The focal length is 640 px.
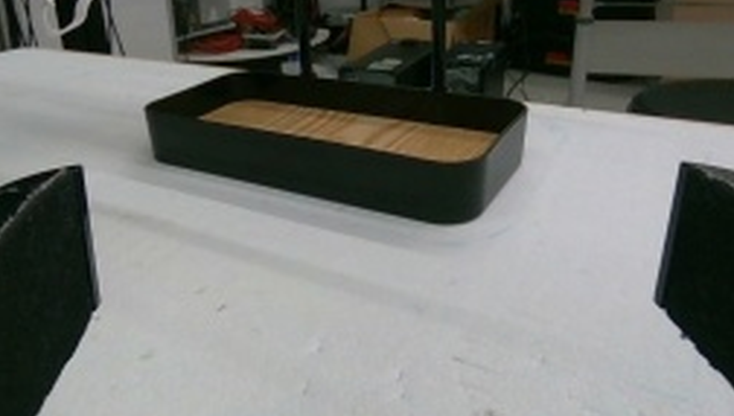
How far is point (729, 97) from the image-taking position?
1.13m

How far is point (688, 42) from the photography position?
169.9 centimetres

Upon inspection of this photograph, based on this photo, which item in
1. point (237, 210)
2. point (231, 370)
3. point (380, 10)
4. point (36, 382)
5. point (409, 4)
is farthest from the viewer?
point (409, 4)

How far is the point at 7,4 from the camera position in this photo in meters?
1.28

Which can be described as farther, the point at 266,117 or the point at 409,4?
the point at 409,4

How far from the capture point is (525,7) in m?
2.71

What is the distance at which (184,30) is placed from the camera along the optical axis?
9.798 ft

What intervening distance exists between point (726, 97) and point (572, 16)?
160.9cm

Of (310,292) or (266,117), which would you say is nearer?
(310,292)

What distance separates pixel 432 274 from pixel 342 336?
1.96 inches

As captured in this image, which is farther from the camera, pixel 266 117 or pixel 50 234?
pixel 266 117

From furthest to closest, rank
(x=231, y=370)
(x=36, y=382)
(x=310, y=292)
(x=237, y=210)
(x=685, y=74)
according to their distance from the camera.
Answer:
(x=685, y=74)
(x=237, y=210)
(x=310, y=292)
(x=231, y=370)
(x=36, y=382)

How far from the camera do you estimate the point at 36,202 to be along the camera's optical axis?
7.8 centimetres

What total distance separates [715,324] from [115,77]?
53.1 cm

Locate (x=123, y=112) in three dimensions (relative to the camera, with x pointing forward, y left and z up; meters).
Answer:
(0.443, 0.177, 0.070)

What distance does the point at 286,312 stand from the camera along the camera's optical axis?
0.742ft

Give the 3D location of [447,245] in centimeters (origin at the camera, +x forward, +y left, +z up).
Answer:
(26.6, -3.2, -1.5)

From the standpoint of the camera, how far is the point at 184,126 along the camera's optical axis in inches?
13.00

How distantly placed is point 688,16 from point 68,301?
2461 mm

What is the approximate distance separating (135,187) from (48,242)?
0.25 m

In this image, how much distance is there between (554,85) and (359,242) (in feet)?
8.43

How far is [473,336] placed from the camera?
0.704 ft

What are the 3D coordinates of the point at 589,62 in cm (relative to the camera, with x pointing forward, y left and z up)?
(177.9, -60.8, 40.3)
